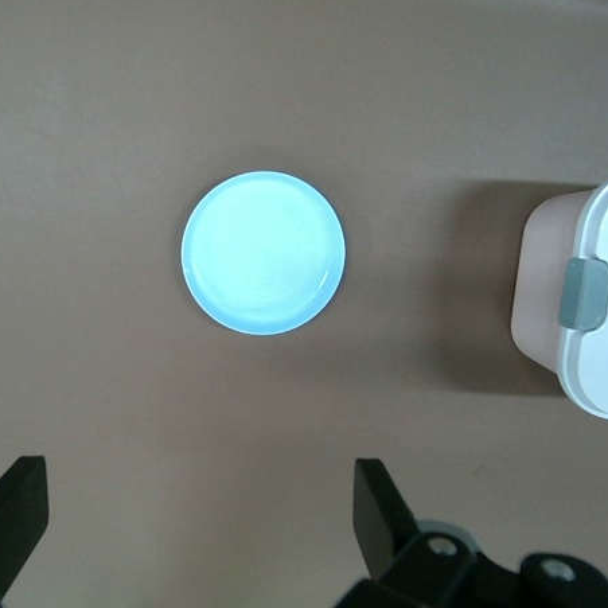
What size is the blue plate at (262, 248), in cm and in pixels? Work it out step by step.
Physical size ≈ 18.6 cm
Edges: (263, 171), (263, 334)
Size in the image = 334 - 171 = 163 px
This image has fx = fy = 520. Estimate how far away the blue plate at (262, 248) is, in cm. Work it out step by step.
Distance = focal length * physical size / size in the image = 520 * 18.6 / 163 = 59.3 cm
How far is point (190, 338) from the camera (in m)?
0.626
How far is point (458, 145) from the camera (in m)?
0.600
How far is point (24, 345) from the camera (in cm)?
62.2
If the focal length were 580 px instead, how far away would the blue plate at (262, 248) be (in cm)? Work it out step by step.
Distance = focal length * physical size / size in the image = 580 * 18.6 / 163 = 66.2 cm
